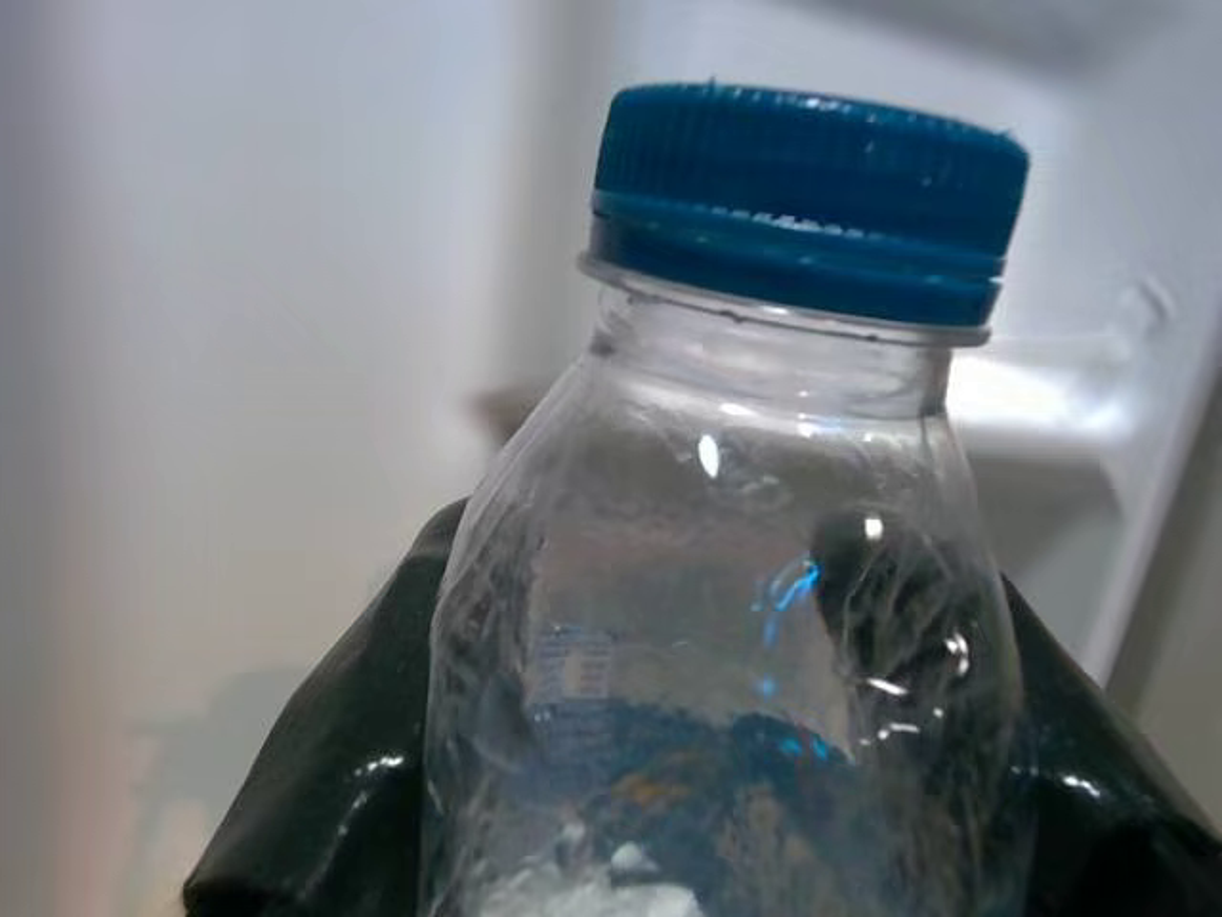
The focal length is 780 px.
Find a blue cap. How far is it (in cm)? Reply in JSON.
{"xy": [791, 199], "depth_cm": 5.8}
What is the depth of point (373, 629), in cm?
6.7
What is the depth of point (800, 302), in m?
0.061
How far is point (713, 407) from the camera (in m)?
0.067
